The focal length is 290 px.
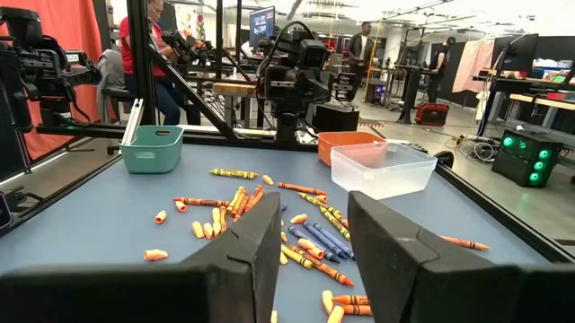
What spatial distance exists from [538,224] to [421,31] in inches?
136.89

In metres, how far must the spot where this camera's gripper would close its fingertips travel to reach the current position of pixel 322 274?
0.260

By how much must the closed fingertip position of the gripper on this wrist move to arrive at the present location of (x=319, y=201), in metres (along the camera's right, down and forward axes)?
(0.047, 0.051, 0.393)

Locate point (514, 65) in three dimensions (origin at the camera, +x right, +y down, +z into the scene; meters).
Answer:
(2.777, -1.153, 3.516)

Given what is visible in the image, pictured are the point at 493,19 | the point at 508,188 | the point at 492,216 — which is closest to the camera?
the point at 492,216

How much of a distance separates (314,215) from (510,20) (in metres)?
5.369

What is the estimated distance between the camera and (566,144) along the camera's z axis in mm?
2899

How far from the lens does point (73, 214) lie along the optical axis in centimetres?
42.0

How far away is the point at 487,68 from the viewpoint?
3.702m

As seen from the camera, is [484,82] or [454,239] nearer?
[454,239]

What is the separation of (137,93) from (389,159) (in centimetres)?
62.4

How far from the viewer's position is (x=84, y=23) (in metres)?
2.414

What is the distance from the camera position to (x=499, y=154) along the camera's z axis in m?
3.270

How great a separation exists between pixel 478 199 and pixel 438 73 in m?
4.798

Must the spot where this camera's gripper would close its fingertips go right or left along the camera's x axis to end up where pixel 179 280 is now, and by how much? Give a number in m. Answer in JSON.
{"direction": "left", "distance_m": 0.023}

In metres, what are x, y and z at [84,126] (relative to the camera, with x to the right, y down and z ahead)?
(-0.535, -0.092, 0.771)

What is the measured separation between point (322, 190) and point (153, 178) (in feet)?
1.057

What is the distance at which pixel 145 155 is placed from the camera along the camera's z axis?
0.546 metres

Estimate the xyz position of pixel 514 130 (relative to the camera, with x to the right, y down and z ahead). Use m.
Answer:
(2.496, -0.330, 3.161)

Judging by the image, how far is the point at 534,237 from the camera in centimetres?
43.1

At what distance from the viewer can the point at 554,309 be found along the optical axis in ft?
0.120

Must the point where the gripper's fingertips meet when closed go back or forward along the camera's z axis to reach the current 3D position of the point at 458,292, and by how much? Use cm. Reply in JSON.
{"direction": "back", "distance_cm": 5.9}

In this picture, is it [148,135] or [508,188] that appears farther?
[508,188]

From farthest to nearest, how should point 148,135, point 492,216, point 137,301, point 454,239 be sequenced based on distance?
point 148,135 > point 492,216 > point 454,239 > point 137,301

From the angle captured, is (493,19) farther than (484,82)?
Yes

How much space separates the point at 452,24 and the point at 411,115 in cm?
147.5

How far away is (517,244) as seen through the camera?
42.9cm
